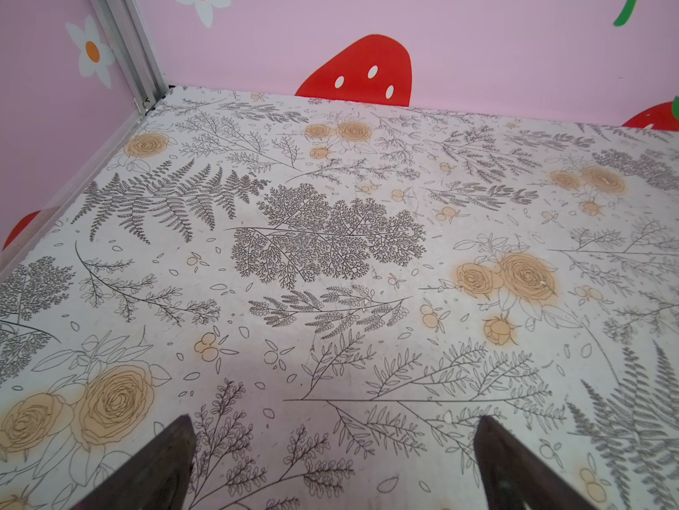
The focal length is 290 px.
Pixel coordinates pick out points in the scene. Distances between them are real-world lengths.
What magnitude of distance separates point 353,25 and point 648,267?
35.2cm

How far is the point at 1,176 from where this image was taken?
25.9 centimetres

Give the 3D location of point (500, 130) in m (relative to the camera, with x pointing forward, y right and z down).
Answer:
(0.343, 0.190, -0.137)

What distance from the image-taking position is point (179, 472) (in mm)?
81

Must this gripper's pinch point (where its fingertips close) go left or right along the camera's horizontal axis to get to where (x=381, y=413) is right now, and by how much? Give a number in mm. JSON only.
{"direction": "right", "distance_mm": 25}

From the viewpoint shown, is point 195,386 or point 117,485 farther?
point 195,386

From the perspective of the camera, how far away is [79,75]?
1.044ft

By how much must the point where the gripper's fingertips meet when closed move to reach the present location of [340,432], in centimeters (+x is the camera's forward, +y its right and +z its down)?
(5.7, 0.2, 3.4)

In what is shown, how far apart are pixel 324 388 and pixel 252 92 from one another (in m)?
0.37

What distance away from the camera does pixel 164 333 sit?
17.7cm

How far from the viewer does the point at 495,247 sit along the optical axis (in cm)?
23.2

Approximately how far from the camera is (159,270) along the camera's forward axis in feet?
0.67

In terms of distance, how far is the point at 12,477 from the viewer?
0.13 metres

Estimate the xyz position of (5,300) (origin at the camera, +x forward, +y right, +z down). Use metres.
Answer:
(0.185, -0.222, 0.028)

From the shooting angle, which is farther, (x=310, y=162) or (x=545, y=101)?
(x=545, y=101)

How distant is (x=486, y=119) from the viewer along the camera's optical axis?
358 mm

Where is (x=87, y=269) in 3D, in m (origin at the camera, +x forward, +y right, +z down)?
(0.203, -0.182, 0.010)

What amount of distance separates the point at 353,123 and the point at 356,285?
0.21 metres

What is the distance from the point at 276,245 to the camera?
0.732 ft

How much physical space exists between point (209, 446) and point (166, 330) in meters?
0.07

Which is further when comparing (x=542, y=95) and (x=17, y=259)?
(x=542, y=95)

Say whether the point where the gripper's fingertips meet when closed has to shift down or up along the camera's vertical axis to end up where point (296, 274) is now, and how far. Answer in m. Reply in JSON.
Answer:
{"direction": "up", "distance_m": 0.040}

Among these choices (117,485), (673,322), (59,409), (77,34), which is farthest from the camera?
(77,34)

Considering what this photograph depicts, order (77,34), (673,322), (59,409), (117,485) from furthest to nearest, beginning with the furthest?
(77,34) → (673,322) → (59,409) → (117,485)

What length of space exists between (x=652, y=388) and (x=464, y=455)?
0.422 feet

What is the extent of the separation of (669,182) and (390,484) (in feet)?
1.28

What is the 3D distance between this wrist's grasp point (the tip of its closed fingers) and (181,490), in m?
0.05
